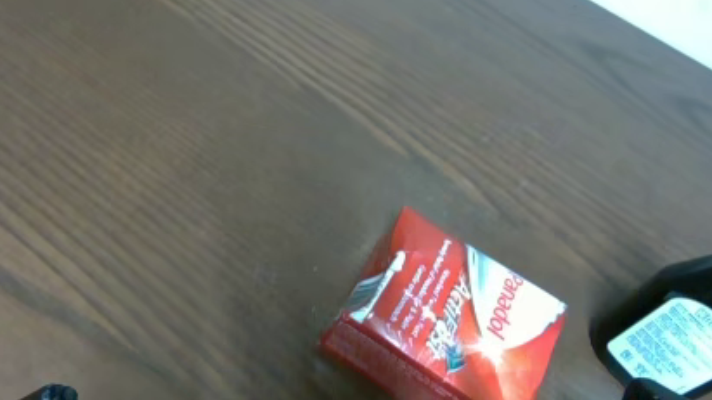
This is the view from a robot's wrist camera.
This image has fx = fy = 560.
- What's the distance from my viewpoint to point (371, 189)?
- About 302mm
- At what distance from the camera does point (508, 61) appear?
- About 434mm
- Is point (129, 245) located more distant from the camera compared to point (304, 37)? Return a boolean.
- False
